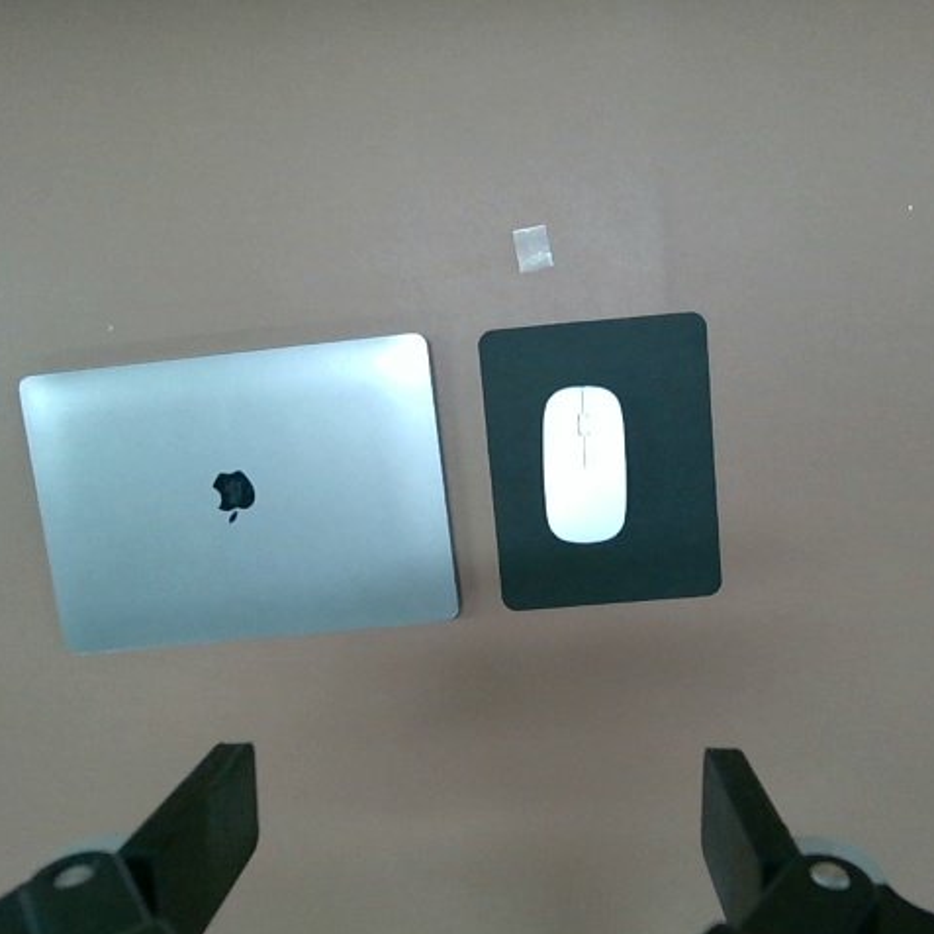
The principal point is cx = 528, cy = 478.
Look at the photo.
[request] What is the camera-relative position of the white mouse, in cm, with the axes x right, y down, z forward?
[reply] (4.2, -1.4, 55.2)
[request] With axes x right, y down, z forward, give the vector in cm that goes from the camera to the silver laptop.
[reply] (-21.0, 1.2, 55.5)
